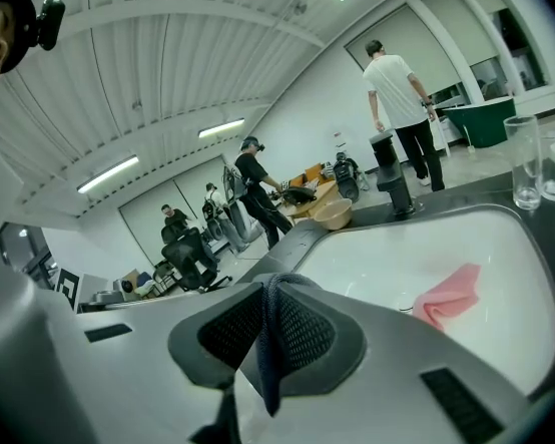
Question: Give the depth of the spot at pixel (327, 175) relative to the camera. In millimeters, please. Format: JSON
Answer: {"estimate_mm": 3167}

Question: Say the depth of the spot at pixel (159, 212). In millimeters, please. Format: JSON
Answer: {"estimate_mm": 3491}

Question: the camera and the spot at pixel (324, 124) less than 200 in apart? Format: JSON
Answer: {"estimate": true}

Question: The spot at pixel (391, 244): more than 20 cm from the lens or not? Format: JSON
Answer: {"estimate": true}

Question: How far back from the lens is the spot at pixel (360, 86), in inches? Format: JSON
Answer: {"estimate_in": 81.5}

